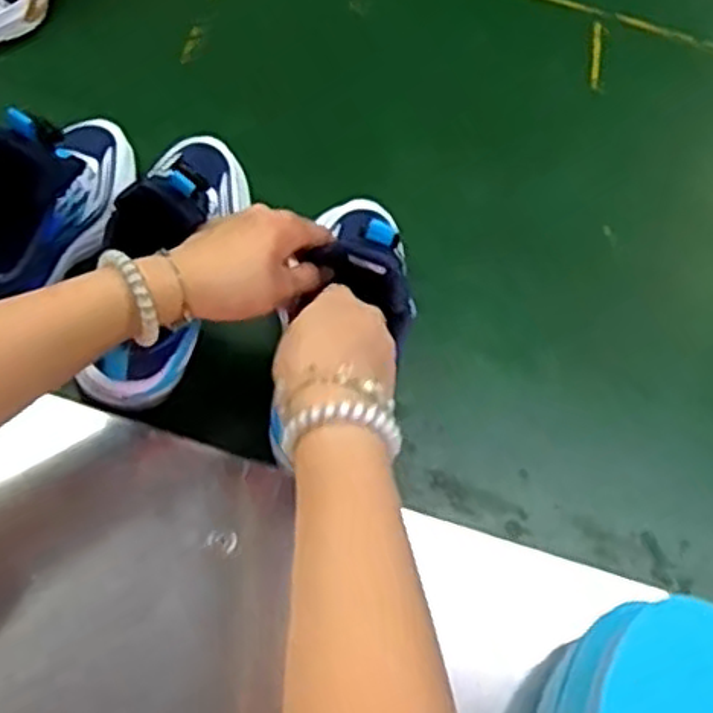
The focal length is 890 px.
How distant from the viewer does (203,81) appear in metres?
0.81

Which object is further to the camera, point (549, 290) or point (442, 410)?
point (549, 290)

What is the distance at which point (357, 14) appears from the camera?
88.6 cm

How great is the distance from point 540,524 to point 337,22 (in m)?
0.53

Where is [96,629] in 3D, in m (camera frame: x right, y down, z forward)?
(-0.151, 0.158, 0.510)

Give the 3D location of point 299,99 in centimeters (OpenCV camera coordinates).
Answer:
(-5.7, -25.2, 85.7)

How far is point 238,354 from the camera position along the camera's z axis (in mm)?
646

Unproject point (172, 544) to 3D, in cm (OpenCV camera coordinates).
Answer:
(-11.3, 11.4, 54.0)

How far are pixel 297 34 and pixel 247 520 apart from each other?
51.8cm

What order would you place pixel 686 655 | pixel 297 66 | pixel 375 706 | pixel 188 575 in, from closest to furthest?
pixel 375 706 < pixel 686 655 < pixel 188 575 < pixel 297 66

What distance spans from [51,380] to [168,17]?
48.1 centimetres

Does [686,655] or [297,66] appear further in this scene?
[297,66]

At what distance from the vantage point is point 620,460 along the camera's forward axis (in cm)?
68.0

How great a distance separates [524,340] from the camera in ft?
2.36

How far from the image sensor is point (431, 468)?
25.32 inches

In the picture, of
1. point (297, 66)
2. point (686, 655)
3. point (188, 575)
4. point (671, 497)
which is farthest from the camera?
point (297, 66)

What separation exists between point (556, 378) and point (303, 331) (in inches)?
10.70

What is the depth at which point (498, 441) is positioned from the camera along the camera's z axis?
0.67 metres

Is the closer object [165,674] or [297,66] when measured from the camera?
[165,674]

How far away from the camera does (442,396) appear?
68.0cm

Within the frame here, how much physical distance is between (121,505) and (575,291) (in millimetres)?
410

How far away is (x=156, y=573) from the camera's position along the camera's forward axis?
53.0cm

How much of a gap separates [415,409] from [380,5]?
0.46 meters
